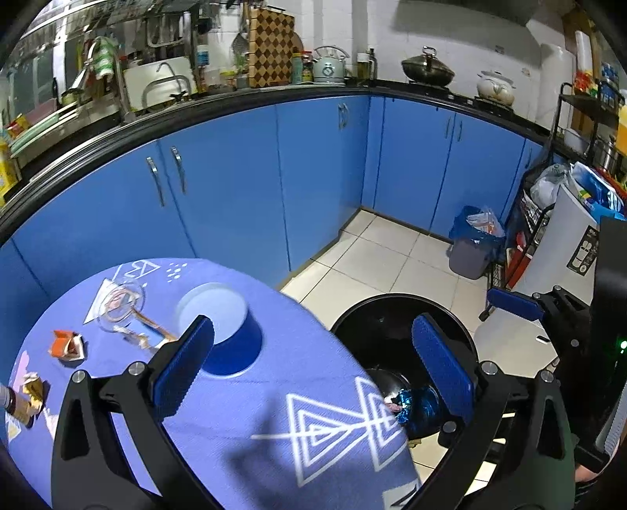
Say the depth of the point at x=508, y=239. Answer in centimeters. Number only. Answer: 93.9
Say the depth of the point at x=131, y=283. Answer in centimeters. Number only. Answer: 27.7
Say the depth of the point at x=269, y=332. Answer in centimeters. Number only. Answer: 23.3
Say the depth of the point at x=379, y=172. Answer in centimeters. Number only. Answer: 130.0
